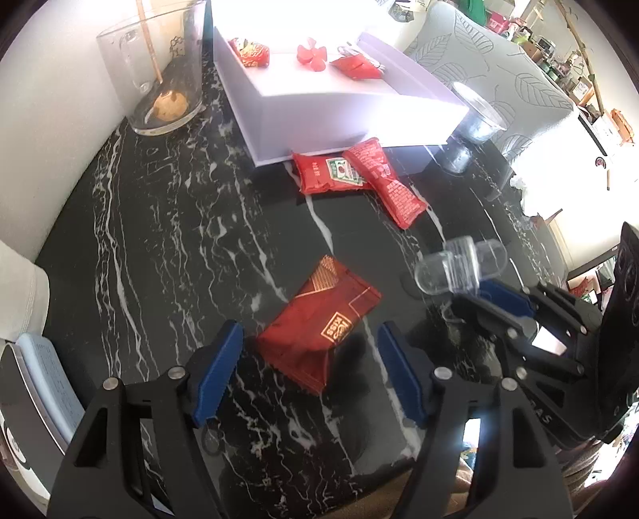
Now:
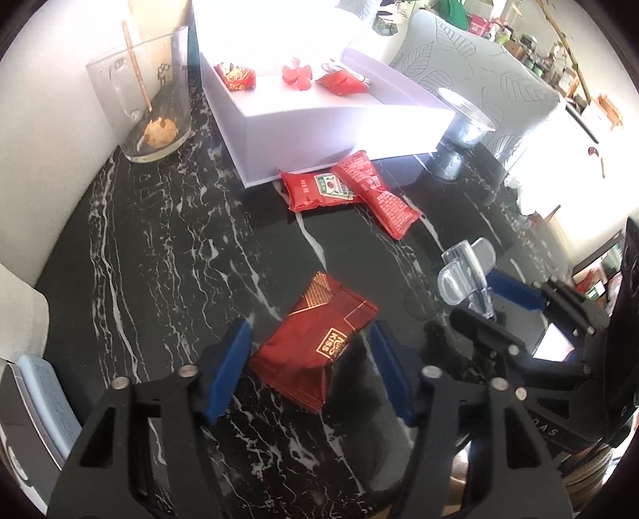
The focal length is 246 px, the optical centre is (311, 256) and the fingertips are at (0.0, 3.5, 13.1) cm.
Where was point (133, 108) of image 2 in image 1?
[143, 80]
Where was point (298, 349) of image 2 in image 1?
[303, 332]
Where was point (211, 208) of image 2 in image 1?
[221, 185]
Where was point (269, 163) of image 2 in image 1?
[281, 143]
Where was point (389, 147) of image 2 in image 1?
[400, 136]
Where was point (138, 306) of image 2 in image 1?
[143, 282]
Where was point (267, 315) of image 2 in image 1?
[274, 297]
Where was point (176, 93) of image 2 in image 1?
[188, 66]
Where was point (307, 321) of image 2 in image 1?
[313, 304]
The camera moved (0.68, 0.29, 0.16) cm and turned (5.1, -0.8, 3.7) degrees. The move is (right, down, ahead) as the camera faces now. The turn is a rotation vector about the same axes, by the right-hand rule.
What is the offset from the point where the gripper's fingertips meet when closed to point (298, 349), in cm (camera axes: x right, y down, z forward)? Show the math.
Match in image 1: (303, 332)
Lens distortion: small
Corrected for the turn = (303, 332) rotated by (-5.1, 0.8, -3.7) degrees = (312, 357)
Disparity in x = 312 - 298 = 14 px
Pixels from centre = 312 - 311 = 1 px
Depth = (focal length * move right - pixels from centre * move ahead) / disparity = (246 * 0.68 - 1 * 0.16) / 14 = (167.28 - 0.16) / 14 = 167.12 / 14 = 11.9 cm
Right of the camera ≈ -0.7 cm
Down from the camera ≈ 4.7 cm
From the fingertips = (right, down, depth) - fingertips = (-0.7, 4.7, 11.9) - (0.0, 3.5, 13.1) = (-0.7, 1.2, -1.2) cm
Would closing now pinch that exact spot? yes
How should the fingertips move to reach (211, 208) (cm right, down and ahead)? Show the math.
Match in image 1: (221, 185)
Lens distortion: small
Corrected for the turn = (221, 185) rotated by (-5.1, 0.8, -3.7) degrees = (223, 214)
Disparity in x = 223 - 211 = 12 px
Pixels from centre = 223 - 311 = -88 px
Depth = (focal length * move right - pixels from centre * move ahead) / disparity = (246 * 0.68 - (-88) * 0.16) / 12 = (167.28 - (-14.08)) / 12 = 181.36 / 12 = 15.1 cm
Right of the camera ≈ -6.6 cm
Down from the camera ≈ -3.2 cm
From the fingertips = (right, down, depth) - fingertips = (-6.6, -3.2, 15.1) - (0.0, 3.5, 13.1) = (-6.6, -6.7, 2.0) cm
Would closing now pinch that exact spot? no
